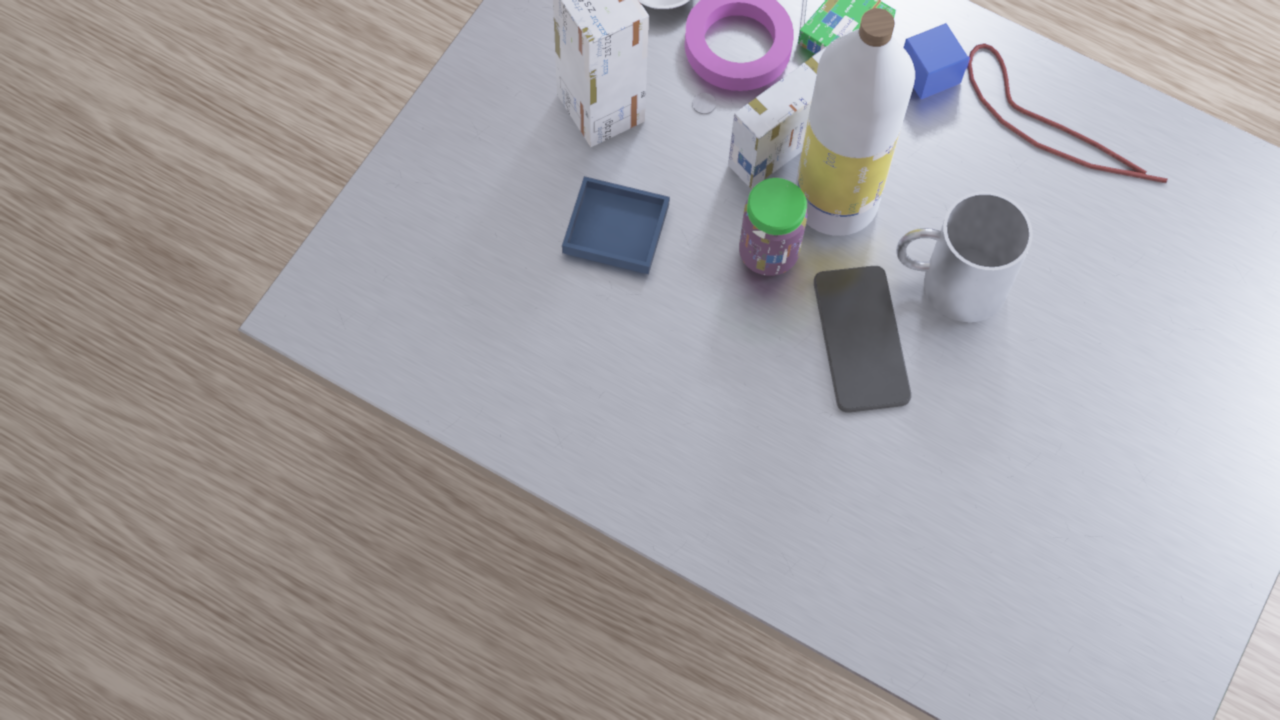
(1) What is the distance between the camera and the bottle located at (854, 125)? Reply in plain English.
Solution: Maybe 1.64 metres.
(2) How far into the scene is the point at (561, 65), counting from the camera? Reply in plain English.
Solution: It's about 1.82 metres away.
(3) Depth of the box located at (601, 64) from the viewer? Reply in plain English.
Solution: Roughly 1.73 metres.
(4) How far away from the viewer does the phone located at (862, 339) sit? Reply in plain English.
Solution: Approximately 1.77 metres.
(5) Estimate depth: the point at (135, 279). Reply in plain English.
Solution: Roughly 2.48 metres.
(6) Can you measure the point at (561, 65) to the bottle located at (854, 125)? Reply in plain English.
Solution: 0.34 metres
